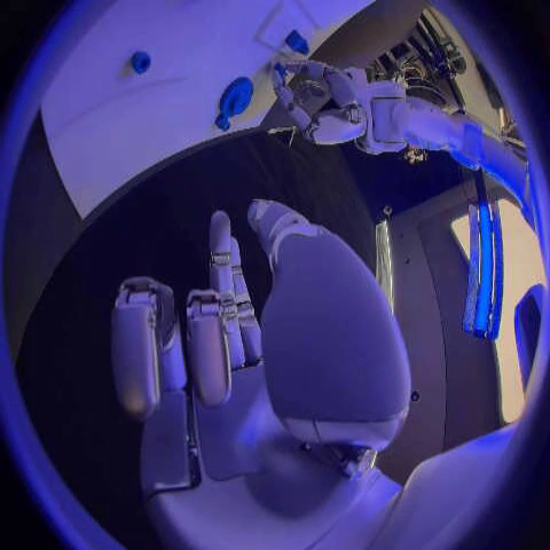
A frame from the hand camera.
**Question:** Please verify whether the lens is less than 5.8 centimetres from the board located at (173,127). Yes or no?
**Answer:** No

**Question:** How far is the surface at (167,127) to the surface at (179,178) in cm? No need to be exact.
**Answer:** 8 centimetres

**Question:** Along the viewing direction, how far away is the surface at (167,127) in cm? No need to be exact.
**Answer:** 14 centimetres

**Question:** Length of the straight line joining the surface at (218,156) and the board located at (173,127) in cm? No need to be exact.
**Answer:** 12 centimetres

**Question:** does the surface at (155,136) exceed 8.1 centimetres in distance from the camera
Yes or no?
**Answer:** Yes

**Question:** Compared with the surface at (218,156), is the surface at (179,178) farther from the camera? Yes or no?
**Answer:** No

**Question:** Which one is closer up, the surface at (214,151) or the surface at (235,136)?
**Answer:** The surface at (214,151)

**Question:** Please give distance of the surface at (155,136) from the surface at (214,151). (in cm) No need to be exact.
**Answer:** 14 centimetres

